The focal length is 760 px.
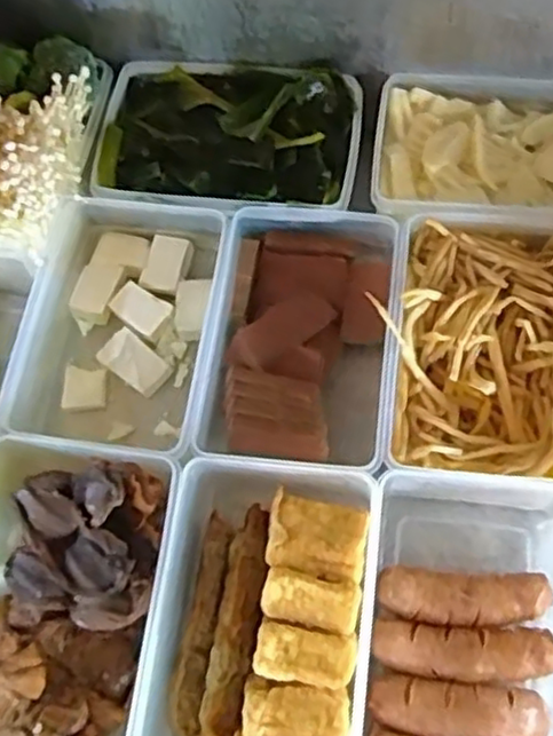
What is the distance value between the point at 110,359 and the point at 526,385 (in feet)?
0.948

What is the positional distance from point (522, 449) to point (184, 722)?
0.867 ft

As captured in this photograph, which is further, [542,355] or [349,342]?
[349,342]

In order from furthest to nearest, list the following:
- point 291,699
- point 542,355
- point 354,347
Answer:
point 354,347 > point 542,355 > point 291,699

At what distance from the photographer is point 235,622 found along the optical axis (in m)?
0.478

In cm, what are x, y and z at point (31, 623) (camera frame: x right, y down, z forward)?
(-14.5, 15.1, 46.4)

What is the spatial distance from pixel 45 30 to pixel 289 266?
0.900 ft

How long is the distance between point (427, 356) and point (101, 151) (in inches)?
11.53

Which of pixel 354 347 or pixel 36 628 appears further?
pixel 354 347

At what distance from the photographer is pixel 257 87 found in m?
0.592

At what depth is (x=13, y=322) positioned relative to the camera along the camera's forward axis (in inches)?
23.88

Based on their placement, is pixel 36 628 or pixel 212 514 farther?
pixel 212 514

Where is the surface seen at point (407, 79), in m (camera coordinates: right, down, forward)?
(0.103, -0.227, 0.585)

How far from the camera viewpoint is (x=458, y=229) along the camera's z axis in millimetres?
537

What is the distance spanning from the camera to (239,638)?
47.5 cm

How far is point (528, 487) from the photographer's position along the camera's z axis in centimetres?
46.9

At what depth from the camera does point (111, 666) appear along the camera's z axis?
18.94 inches

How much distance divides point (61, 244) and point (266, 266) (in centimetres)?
15.0

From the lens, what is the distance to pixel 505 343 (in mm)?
513

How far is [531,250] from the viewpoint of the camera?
0.536 meters

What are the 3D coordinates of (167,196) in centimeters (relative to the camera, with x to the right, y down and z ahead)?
(-8.0, -12.7, 56.1)

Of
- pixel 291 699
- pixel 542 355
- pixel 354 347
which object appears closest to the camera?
pixel 291 699

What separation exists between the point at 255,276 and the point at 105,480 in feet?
0.632
